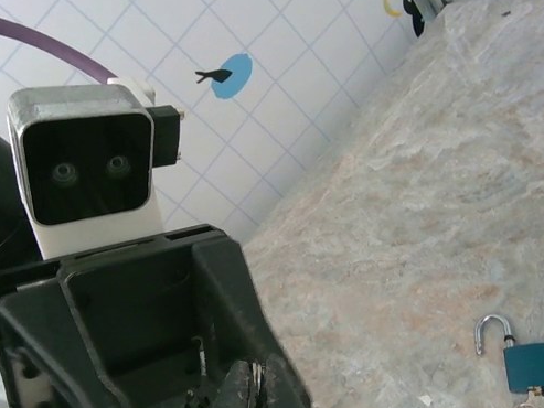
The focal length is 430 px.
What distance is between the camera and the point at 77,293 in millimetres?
144

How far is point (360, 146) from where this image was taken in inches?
27.52

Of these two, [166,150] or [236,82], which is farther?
[236,82]

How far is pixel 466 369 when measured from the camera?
381mm

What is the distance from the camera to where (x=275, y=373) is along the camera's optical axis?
8.3cm

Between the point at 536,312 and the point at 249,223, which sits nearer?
the point at 536,312

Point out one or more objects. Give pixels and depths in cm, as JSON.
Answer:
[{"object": "blue padlock", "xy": [533, 364], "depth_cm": 33.8}]

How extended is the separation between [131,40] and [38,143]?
57.1cm

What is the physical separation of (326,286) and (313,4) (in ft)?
1.577

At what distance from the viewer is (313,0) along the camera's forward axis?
0.746 metres

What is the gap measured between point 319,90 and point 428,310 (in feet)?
1.566

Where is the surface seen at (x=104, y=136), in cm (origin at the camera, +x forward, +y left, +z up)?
(14.1, 5.6, 2.2)

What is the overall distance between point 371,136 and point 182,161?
30.9cm

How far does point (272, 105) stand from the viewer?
76.3cm

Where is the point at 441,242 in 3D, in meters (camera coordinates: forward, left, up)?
(0.485, -0.187, -0.043)

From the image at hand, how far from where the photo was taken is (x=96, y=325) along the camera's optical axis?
0.498 ft

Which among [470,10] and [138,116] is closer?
[138,116]

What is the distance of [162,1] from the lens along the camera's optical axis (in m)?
0.643
